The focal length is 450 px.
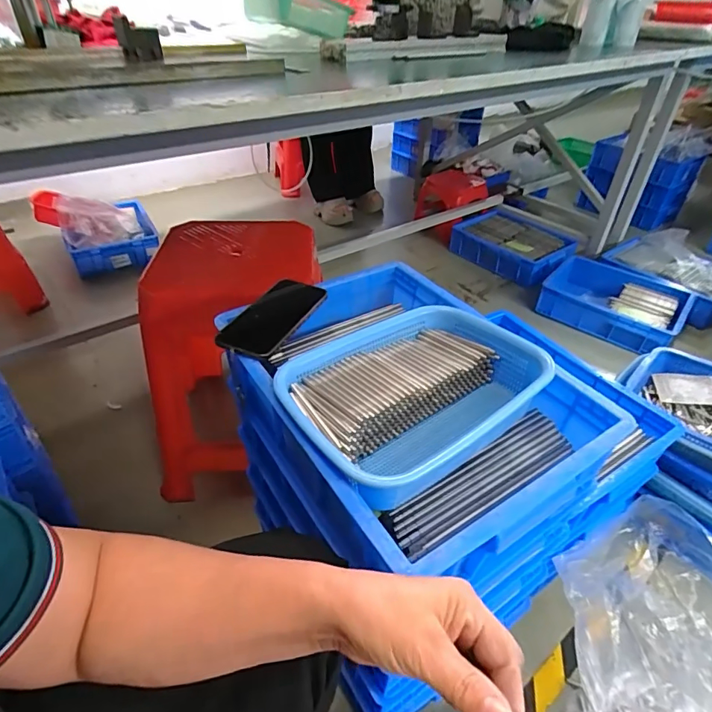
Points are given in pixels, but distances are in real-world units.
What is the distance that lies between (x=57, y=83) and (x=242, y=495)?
0.75 metres

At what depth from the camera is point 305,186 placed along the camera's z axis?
84.82 inches

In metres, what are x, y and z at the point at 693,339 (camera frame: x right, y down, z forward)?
(1.094, -0.052, 1.471)

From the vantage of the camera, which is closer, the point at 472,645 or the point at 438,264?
the point at 472,645

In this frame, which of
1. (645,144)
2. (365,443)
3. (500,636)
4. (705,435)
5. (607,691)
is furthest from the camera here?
(645,144)

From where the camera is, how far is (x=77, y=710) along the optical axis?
32.5 cm

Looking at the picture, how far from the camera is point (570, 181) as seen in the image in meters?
2.37

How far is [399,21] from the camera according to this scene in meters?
1.02

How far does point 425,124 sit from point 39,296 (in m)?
1.81

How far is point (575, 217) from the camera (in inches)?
88.67

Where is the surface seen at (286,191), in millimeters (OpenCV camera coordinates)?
(-322, -760, 2097)

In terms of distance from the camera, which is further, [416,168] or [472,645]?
[416,168]

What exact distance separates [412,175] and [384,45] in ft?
5.80

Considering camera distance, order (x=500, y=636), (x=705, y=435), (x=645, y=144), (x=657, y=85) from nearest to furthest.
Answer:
(x=500, y=636), (x=705, y=435), (x=657, y=85), (x=645, y=144)

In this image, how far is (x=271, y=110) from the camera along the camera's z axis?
0.55m

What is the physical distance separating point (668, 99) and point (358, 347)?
169.1cm

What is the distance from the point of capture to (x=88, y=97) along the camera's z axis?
0.52 m

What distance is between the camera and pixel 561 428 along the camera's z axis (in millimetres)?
531

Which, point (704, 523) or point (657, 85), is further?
point (657, 85)

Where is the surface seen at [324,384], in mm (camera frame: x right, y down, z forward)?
(-36, 32, 513)

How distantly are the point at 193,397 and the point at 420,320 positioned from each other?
83.9 centimetres

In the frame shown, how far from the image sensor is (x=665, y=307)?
4.729 feet

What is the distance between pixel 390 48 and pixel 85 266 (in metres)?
1.16
